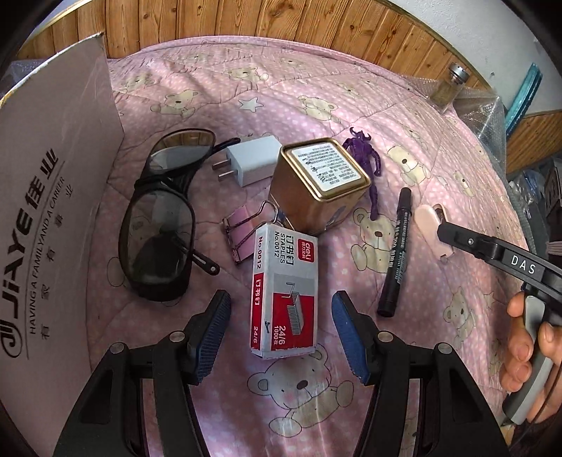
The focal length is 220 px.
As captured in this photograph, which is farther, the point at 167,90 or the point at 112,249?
the point at 167,90

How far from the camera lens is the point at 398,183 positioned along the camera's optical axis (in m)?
0.20

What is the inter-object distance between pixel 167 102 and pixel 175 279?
216mm

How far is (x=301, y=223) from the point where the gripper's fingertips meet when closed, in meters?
0.05

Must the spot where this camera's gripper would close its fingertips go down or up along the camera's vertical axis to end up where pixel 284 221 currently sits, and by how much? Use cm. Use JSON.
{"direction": "up", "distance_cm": 4.7}

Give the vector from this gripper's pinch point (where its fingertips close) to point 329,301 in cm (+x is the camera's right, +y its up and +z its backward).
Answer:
(3.3, -0.7, -0.6)

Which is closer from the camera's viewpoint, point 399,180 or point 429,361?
point 429,361

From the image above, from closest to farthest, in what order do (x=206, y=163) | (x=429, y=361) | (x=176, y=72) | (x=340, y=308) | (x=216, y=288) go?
(x=429, y=361) → (x=340, y=308) → (x=216, y=288) → (x=206, y=163) → (x=176, y=72)

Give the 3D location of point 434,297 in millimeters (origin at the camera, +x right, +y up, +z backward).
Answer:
(141, -55, -156)

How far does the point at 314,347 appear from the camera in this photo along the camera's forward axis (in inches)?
4.43

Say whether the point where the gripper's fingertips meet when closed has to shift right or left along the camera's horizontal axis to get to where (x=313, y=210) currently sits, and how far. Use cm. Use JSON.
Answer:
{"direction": "right", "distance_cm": 1.9}

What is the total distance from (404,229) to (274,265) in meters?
0.12

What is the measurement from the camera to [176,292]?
11.3 cm

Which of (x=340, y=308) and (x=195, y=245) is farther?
(x=195, y=245)

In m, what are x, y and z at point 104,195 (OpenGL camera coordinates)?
(-0.146, 0.035, -0.132)

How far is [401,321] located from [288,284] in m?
0.10

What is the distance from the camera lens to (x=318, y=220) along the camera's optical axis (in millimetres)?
131

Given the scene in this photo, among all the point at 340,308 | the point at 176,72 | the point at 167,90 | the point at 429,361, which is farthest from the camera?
the point at 176,72

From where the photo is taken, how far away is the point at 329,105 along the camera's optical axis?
246 millimetres

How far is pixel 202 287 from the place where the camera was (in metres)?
0.12

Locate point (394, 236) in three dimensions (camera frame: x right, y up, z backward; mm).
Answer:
(99, 2, -169)

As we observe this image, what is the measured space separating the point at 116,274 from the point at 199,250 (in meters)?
0.06

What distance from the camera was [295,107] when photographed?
226mm

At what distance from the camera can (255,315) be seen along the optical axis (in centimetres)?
10.6

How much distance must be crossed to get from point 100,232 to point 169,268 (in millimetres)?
75

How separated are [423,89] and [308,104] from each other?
53.2cm

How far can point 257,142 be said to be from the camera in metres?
0.16
